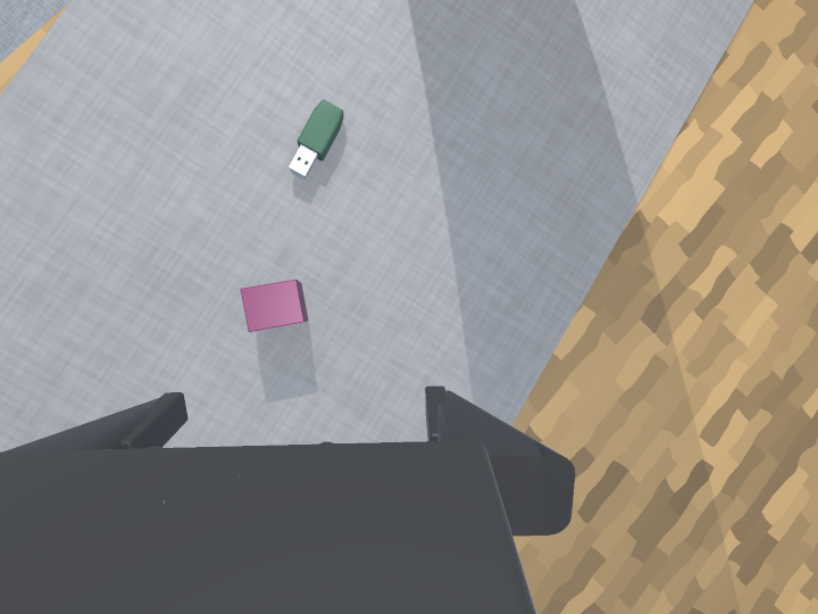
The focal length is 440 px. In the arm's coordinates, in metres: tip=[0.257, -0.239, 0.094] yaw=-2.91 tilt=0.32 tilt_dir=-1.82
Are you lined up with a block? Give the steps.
Block: pixel (274, 305)
Going straight down, the gripper lands at: (317, 375)
Offset right in the picture: about -0.016 m
Offset up in the picture: about 0.033 m
Picture right, in the arm's axes = (cos(yaw), sin(yaw)) = (cos(-2.91), sin(-2.91)) = (-0.973, -0.230)
Picture up, in the arm's axes = (-sin(yaw), cos(yaw)) = (0.230, -0.973)
Move = offset right * picture right + offset up * picture up = -0.016 * (-0.973, -0.230) + 0.033 * (0.230, -0.973) = (0.023, -0.028) m
Goal = tip + move = (0.257, -0.239) + (0.023, -0.028) = (0.280, -0.267) m
Length of the move = sqrt(0.023^2 + (-0.028)^2) = 0.036 m
Lined up (within 0.02 m)? 0.036 >= 0.02, so no
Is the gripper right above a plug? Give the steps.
Plug: pixel (316, 138)
Going straight down, the gripper lands at: (317, 375)
Offset right in the picture: about 0.001 m
Offset up in the picture: about 0.107 m
Picture right, in the arm's axes = (cos(yaw), sin(yaw)) = (cos(-2.91), sin(-2.91)) = (-0.973, -0.230)
Picture up, in the arm's axes = (-sin(yaw), cos(yaw)) = (0.230, -0.973)
Move = offset right * picture right + offset up * picture up = 0.001 * (-0.973, -0.230) + 0.107 * (0.230, -0.973) = (0.024, -0.104) m
Goal = tip + move = (0.257, -0.239) + (0.024, -0.104) = (0.281, -0.343) m
Length of the move = sqrt(0.024^2 + (-0.104)^2) = 0.107 m
Lined up (within 0.02 m)? 0.107 >= 0.02, so no
